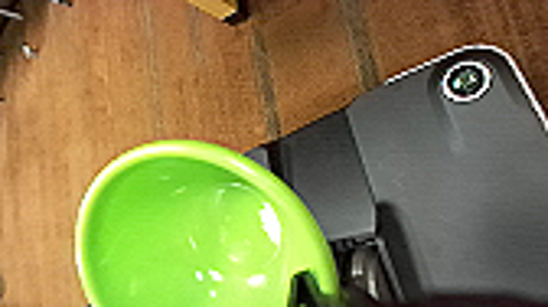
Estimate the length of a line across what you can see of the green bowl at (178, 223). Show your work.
True span ≈ 11.6 cm
Endpoints: (76, 223), (314, 223)
Span in pixels = 314 - 76 = 238 px
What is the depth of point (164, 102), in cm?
126.7
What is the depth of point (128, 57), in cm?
138.4
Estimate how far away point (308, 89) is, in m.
0.870
